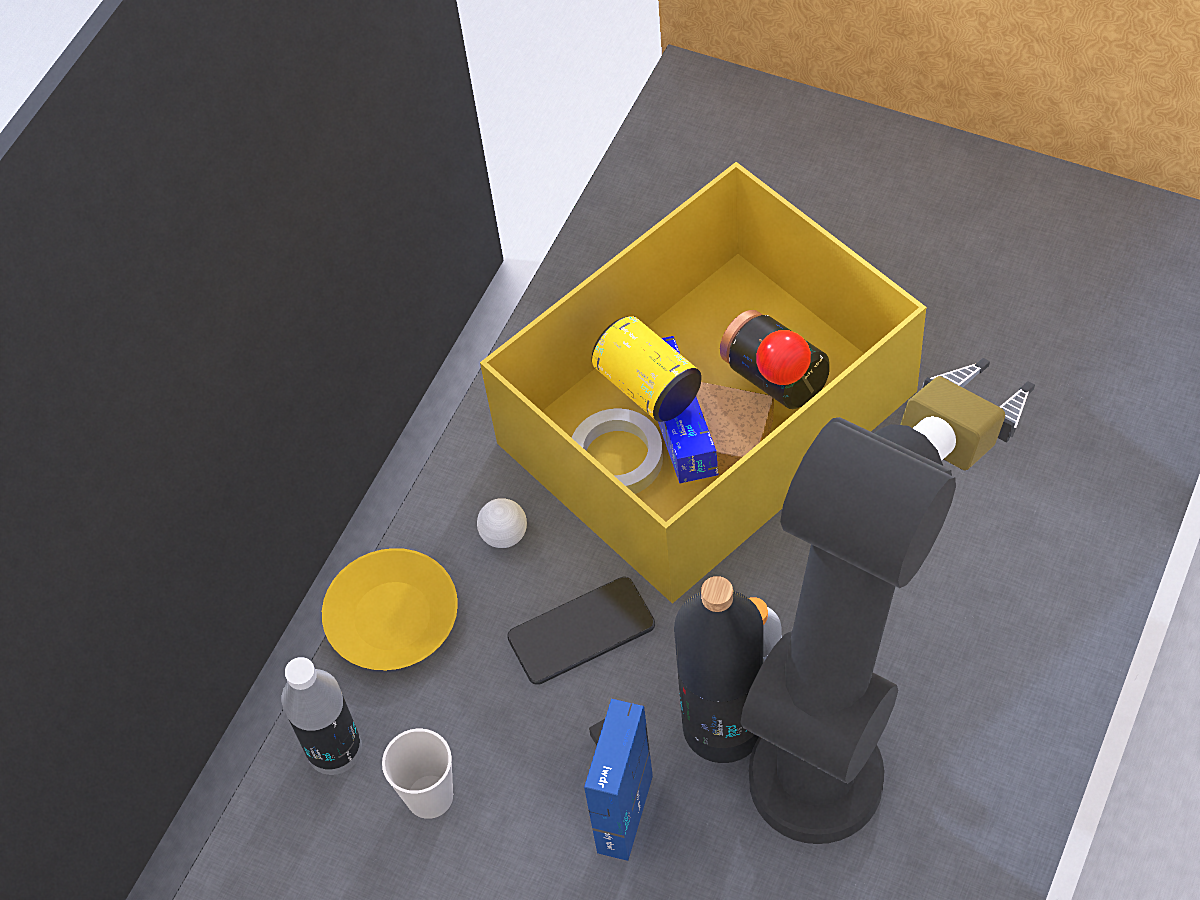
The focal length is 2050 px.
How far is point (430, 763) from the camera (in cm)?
217.8
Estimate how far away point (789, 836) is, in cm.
213.0
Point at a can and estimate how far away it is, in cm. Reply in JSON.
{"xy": [646, 368], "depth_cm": 226.8}
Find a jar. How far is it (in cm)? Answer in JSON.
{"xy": [744, 363], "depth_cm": 235.0}
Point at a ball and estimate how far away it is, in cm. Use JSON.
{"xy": [501, 523], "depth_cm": 230.2}
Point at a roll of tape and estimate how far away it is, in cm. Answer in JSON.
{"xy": [634, 427], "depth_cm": 239.6}
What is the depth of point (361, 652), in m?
2.27
